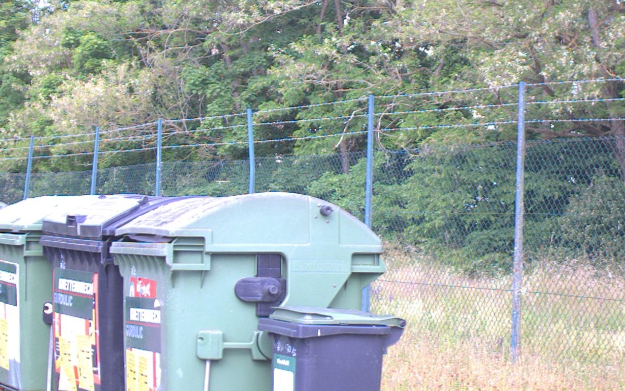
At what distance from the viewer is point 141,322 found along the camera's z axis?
886 cm

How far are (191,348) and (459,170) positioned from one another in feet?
113

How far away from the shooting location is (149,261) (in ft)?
27.7

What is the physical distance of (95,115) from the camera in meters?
52.9

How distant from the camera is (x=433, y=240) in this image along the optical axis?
45080mm

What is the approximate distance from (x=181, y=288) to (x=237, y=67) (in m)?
42.0

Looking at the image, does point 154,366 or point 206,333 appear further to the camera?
point 154,366

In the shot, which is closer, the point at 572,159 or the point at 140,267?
the point at 140,267

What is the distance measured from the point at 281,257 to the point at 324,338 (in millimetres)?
656

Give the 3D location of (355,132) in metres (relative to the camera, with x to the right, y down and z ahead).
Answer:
(1.11, -1.62, 46.25)

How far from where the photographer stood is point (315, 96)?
4734 cm

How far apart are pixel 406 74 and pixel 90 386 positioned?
4056cm

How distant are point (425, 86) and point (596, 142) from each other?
8.64 meters

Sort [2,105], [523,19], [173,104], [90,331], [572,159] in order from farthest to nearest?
[2,105] > [173,104] > [572,159] > [523,19] > [90,331]

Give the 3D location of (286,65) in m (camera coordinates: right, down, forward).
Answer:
(-0.75, -3.76, 52.14)

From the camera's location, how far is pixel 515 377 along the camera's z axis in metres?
14.0

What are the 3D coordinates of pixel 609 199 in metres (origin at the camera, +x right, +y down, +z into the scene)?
(6.04, 0.09, 36.53)

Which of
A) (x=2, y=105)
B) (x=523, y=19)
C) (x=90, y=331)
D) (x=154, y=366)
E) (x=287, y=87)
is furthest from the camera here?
(x=2, y=105)

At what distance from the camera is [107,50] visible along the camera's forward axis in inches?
2377

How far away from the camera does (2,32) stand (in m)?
71.6

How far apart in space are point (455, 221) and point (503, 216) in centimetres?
110

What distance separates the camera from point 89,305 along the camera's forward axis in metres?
9.63
